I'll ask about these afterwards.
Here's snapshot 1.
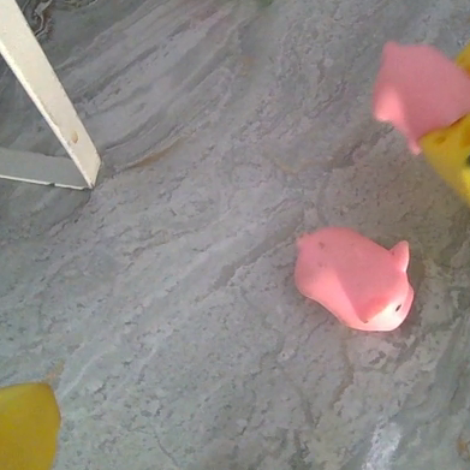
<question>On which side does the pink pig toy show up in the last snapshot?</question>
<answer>right</answer>
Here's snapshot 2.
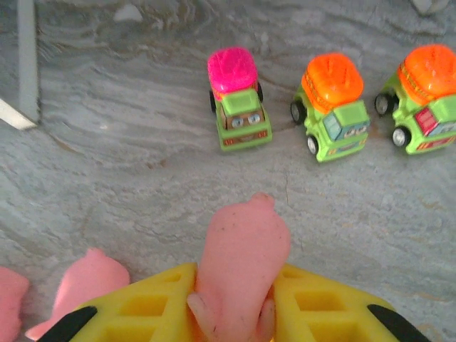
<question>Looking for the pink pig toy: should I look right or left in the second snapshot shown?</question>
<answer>left</answer>
